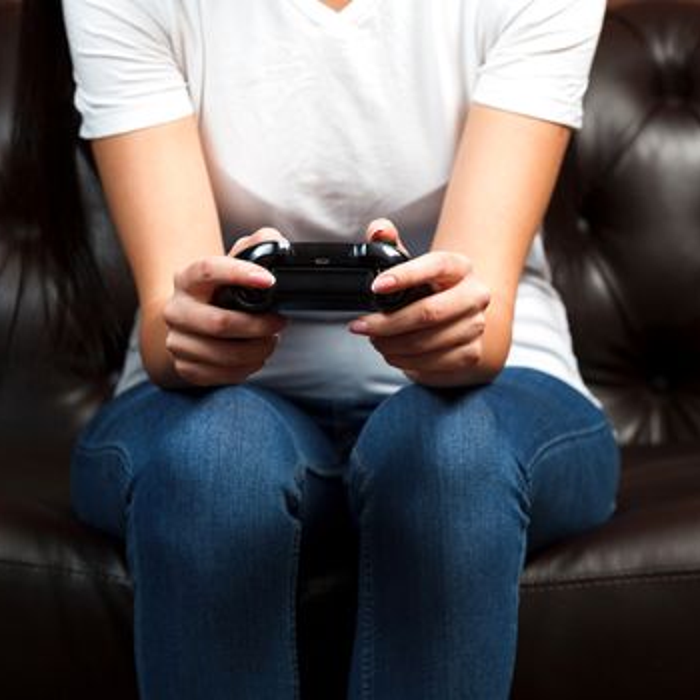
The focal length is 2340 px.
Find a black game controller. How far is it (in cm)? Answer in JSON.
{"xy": [321, 279], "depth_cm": 169.1}
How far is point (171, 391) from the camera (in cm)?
186.6
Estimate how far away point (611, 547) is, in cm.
192.6
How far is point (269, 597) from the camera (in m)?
1.703
